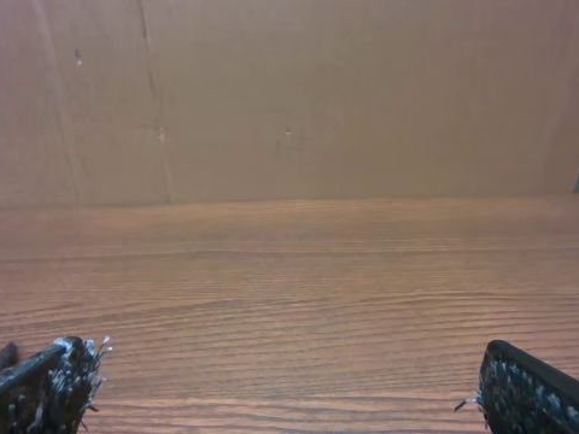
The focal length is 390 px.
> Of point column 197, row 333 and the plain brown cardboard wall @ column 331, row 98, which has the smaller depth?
point column 197, row 333
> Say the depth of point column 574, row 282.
about 0.422 metres
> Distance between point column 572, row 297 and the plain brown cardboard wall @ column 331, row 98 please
about 0.388 metres
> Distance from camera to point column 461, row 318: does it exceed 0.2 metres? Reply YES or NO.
YES
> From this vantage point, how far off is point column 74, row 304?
about 0.409 metres
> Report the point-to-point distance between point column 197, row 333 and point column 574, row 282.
about 0.404 metres
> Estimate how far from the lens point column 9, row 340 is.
about 0.364 metres
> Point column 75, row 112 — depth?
about 0.580 metres
